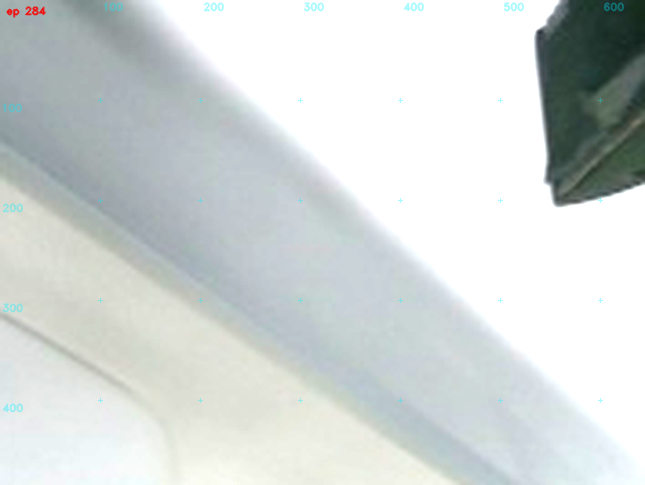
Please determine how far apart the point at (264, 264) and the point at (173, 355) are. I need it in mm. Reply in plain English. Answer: My estimate is 32 millimetres.
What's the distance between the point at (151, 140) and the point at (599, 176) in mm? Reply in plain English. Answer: Somewhere around 112 millimetres.
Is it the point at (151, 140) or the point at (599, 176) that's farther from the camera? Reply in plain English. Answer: The point at (151, 140) lies farther out.
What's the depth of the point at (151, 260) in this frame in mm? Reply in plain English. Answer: Looks like 183 millimetres.
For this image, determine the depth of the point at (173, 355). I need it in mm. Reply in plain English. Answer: Close to 195 millimetres.
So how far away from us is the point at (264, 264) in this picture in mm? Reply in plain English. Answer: The camera is 203 millimetres from the point at (264, 264).
